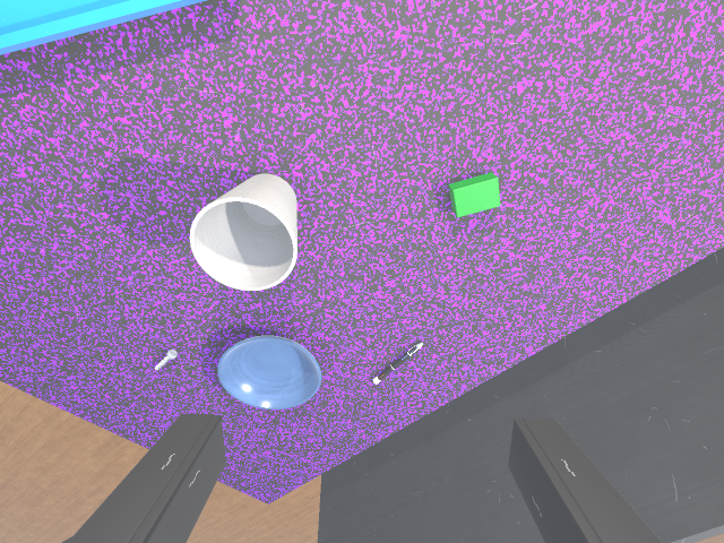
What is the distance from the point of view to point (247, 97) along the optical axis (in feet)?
0.996

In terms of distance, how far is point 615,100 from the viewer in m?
0.315

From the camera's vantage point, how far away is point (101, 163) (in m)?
0.327

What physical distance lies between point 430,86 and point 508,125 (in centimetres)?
8.0

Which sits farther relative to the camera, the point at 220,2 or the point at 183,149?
the point at 183,149

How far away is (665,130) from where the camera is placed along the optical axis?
1.082 ft

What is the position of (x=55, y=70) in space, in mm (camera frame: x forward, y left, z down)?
(289, 246, -161)

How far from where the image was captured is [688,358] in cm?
47.2

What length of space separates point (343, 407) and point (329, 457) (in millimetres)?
124

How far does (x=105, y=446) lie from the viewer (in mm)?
1938

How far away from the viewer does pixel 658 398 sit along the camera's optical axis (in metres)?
0.465

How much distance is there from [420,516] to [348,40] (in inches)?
26.11

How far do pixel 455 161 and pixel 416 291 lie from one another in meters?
0.150

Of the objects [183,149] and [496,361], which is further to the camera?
[496,361]

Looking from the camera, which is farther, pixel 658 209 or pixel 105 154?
pixel 658 209

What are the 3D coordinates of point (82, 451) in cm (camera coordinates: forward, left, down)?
(195.6, 152.6, 98.3)

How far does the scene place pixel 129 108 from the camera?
0.305 meters
